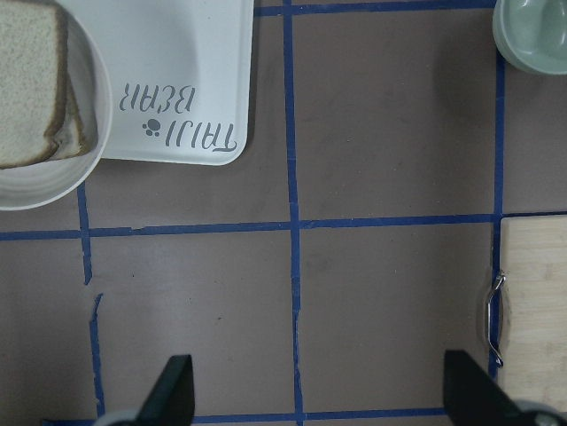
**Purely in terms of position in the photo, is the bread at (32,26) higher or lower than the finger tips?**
The bread at (32,26) is higher in the photo.

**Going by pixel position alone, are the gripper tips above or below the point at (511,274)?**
The gripper tips appear below the point at (511,274) in the picture.

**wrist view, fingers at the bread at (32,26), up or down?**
Camera frame says up.

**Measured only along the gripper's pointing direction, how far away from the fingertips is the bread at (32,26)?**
8.9 inches along the approach axis.

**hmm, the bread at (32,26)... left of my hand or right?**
Left.

